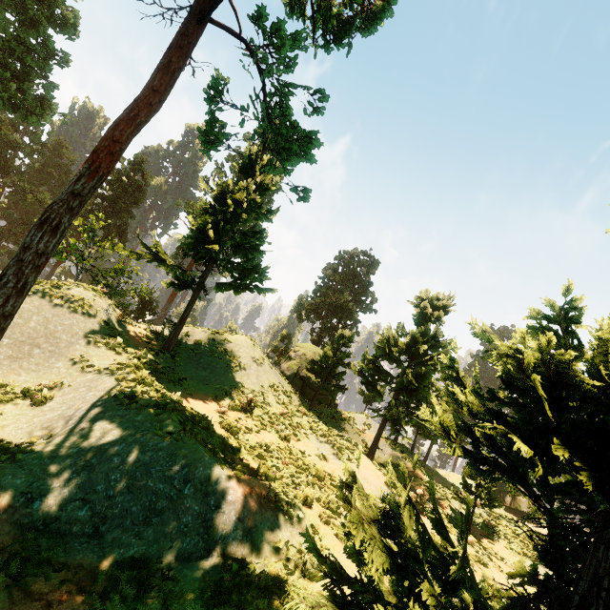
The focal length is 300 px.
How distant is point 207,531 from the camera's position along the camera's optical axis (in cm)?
670

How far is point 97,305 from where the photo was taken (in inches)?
541

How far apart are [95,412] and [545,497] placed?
33.6 feet

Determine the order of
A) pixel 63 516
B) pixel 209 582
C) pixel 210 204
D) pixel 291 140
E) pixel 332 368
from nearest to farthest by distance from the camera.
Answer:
pixel 209 582 → pixel 63 516 → pixel 291 140 → pixel 210 204 → pixel 332 368

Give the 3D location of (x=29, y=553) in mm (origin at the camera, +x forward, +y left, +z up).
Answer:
(5703, 5160, -4643)

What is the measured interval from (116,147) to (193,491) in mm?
9073

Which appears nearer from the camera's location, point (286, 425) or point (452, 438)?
point (452, 438)

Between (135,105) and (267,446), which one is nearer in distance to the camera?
(135,105)

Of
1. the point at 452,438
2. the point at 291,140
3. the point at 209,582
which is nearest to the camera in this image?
the point at 452,438

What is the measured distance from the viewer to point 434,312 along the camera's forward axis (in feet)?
58.1

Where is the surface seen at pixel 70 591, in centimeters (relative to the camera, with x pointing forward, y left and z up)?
(533, 410, -500)

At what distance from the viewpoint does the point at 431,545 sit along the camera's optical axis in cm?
177

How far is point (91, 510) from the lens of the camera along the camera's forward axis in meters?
6.63

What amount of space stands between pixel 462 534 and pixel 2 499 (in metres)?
8.75

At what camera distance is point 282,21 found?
322 inches

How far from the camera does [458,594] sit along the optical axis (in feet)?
5.16

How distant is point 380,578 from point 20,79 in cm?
3962

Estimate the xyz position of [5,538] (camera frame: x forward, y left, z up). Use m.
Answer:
(5.75, 5.65, -4.39)

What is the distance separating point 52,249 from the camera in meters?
8.12

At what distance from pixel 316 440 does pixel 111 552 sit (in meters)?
9.76

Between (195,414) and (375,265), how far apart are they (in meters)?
38.3

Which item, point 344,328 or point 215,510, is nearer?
point 215,510

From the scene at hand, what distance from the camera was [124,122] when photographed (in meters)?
8.23
